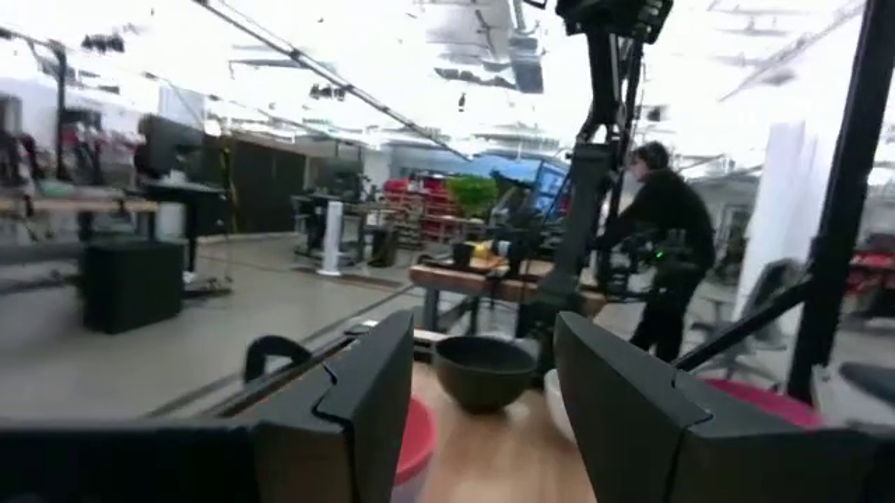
Is the bowl at (483, 384) more than 0.21 m in width? (yes/no)
No
depth of the bowl at (483, 384)
No need to be exact.
0.60 m
